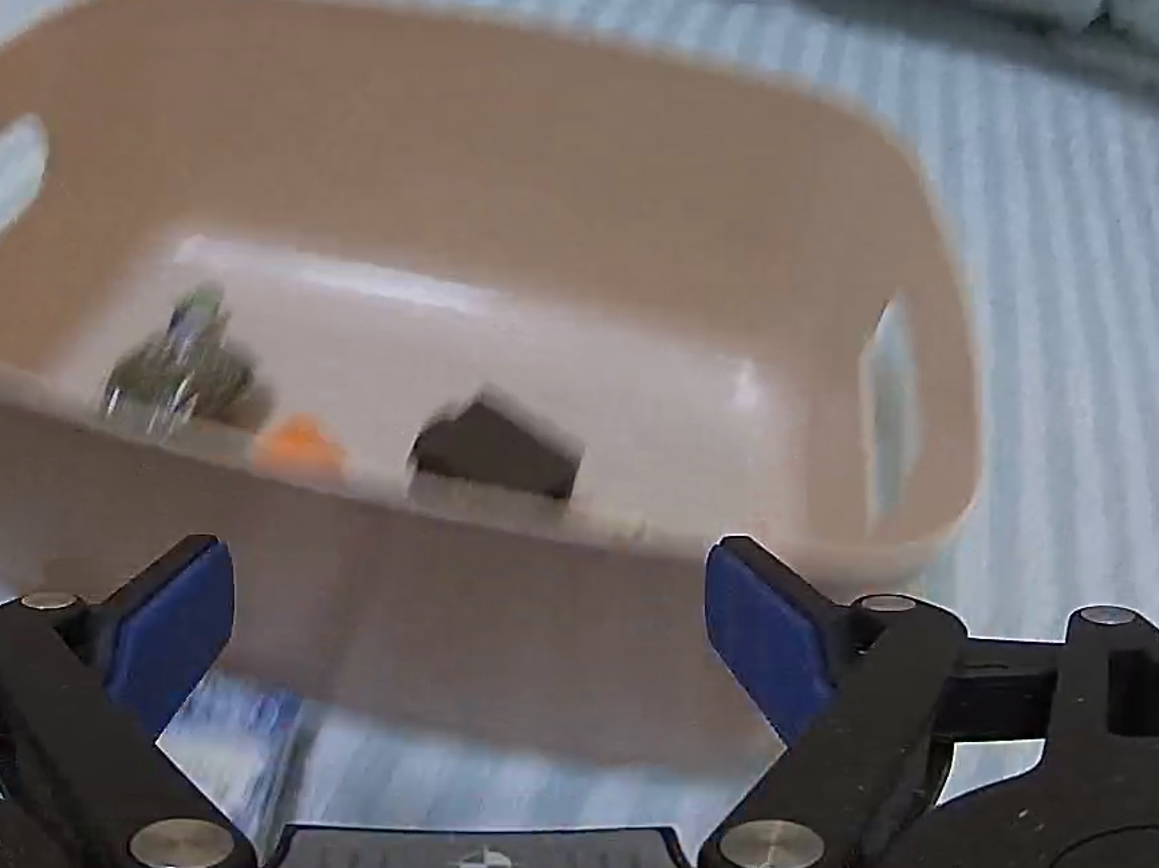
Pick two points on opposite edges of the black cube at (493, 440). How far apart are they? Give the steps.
Actual span ~ 4.7 cm
Endpoints: (422, 427), (580, 458)
Apparent span = sqrt((580 - 422)**2 + (458 - 427)**2) = 161 px
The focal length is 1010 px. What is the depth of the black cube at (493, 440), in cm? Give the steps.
Distance = focal length * actual span / apparent span = 1010 * 4.7 / 161 = 29.5 cm
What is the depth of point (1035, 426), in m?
0.344
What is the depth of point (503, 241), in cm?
36.6
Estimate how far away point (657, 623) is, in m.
0.187
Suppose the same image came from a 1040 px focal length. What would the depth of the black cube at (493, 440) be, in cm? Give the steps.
Distance = focal length * actual span / apparent span = 1040 * 4.7 / 161 = 30.4 cm
